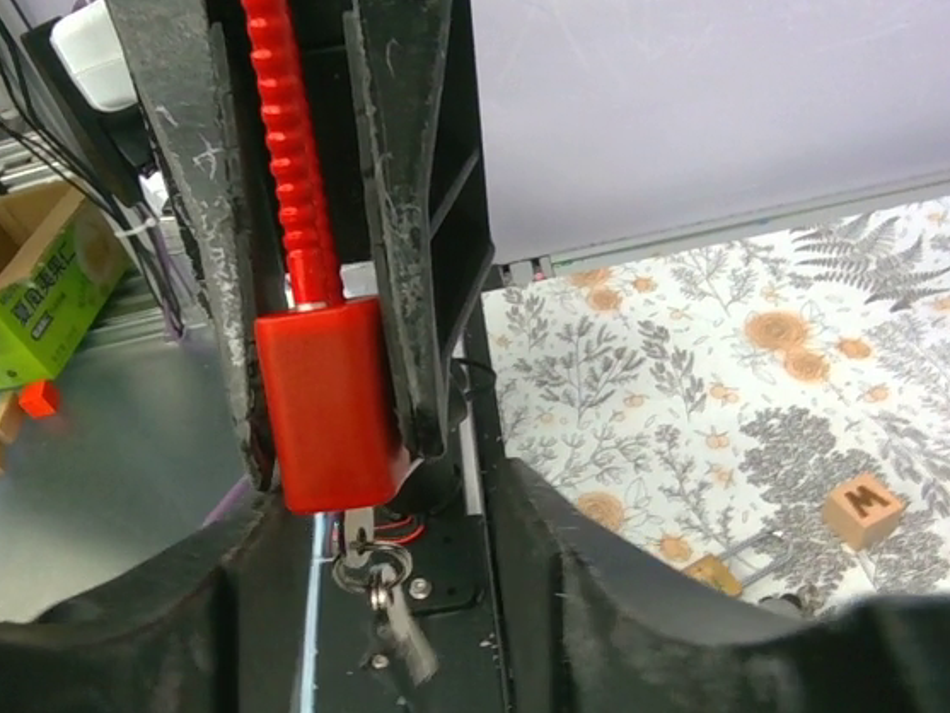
Q1. The wooden cube located at (860, 507): how wide, in centimetres?
A1. 4.0

